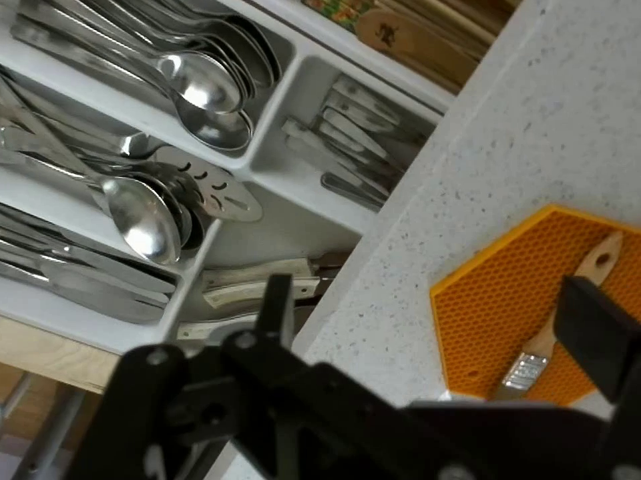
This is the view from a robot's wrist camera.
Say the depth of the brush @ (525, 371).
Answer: ~14.1 inches
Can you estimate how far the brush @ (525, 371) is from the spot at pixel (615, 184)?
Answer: ~5.8 inches
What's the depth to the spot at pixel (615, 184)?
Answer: ~11.8 inches
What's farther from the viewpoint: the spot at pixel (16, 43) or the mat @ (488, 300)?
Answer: the spot at pixel (16, 43)
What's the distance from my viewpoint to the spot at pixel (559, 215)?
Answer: ~11.9 inches
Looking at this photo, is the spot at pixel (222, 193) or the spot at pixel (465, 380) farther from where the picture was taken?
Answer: the spot at pixel (222, 193)
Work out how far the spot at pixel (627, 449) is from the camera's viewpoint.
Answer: ~2.9 inches
